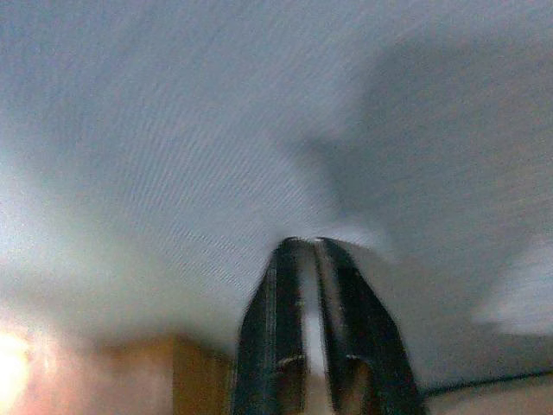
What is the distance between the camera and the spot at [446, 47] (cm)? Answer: 6.4
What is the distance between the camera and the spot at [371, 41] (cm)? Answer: 6.5
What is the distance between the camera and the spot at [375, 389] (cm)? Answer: 6.3
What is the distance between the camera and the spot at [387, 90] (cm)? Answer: 7.0
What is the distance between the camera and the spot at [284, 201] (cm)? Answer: 9.5
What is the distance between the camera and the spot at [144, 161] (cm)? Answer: 8.8
